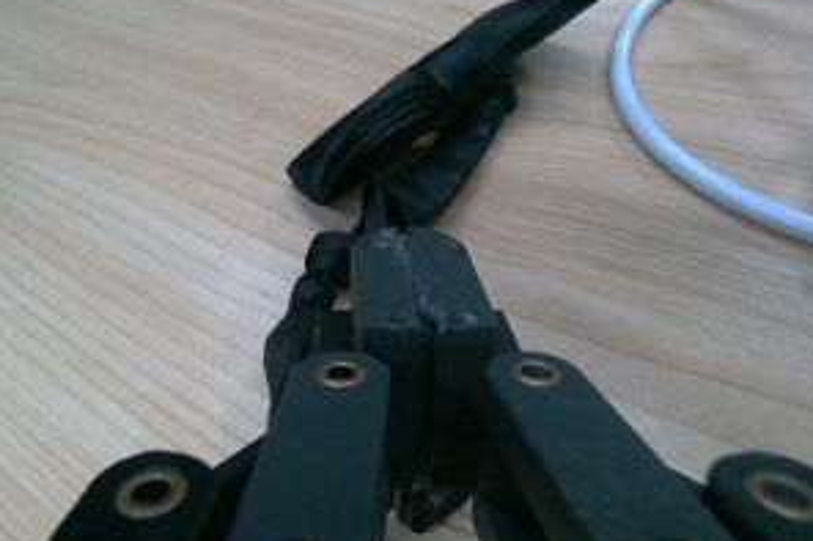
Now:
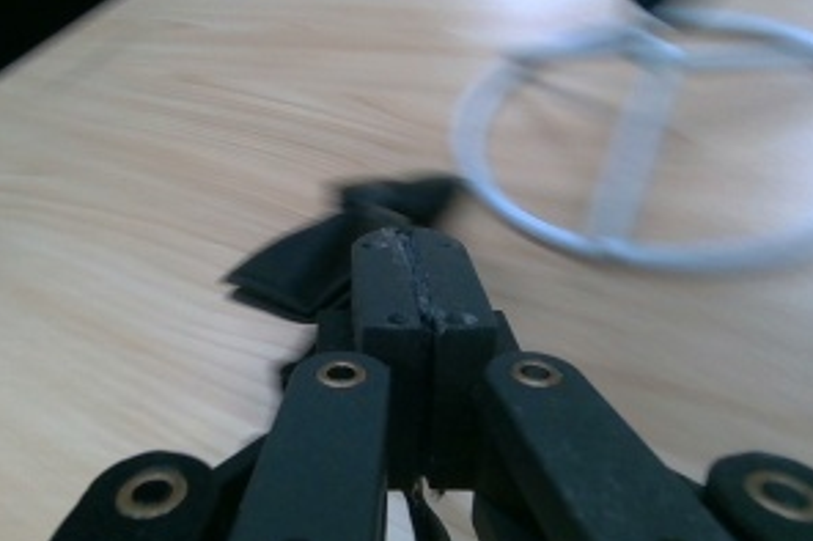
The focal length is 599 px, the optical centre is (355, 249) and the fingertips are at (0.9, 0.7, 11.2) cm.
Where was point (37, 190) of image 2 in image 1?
[57, 104]
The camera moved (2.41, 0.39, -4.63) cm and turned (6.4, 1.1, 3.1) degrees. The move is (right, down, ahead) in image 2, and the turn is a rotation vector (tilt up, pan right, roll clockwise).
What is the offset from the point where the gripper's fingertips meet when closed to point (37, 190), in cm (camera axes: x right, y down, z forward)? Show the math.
Match in image 1: (57, 104)
Lens distortion: small
Corrected for the turn = (57, 104) rotated by (-6.4, -1.1, -3.1) degrees = (43, 188)
Disparity in x = 43 - 37 = 6 px, too small to triangulate
Depth ~ 28.7 cm
Right of the camera ~ -15.4 cm
Down from the camera ~ -2.8 cm
From the fingertips = (right, down, depth) - fingertips = (-15.4, -2.8, 28.7) - (0.9, 0.7, 11.2) = (-16.3, -3.5, 17.5) cm
Would closing now pinch that exact spot? no
